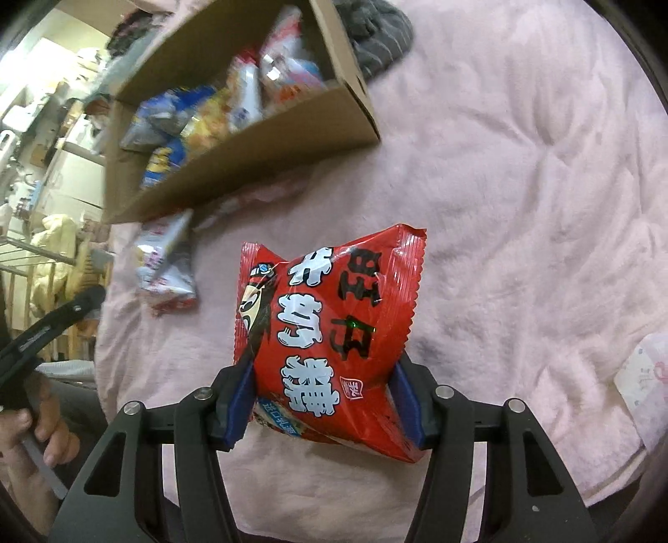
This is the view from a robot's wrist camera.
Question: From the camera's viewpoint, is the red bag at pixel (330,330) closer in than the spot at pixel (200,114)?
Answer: Yes.

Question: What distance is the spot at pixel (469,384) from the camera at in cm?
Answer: 11.1 cm.

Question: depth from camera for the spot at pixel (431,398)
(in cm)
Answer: 7.2 cm.

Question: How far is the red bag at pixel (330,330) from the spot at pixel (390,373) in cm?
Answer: 3.2 cm.

